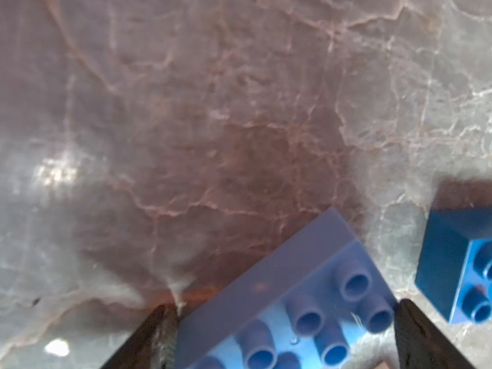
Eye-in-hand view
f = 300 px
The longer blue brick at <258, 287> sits 1.4cm from the gripper's fingertips.
